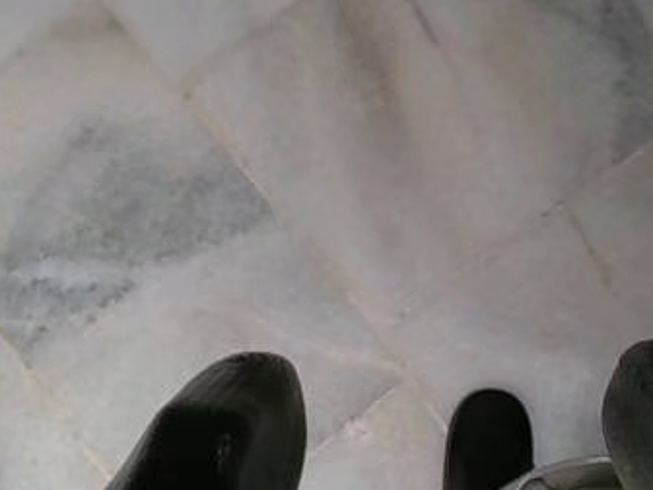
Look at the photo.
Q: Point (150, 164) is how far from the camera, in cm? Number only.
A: 70.4
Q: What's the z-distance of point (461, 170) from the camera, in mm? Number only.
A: 675
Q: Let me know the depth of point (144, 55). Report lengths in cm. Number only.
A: 72.2
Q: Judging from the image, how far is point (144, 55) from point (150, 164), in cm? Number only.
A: 9.7
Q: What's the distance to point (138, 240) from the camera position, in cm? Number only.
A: 69.5
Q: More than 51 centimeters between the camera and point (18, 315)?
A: Yes.
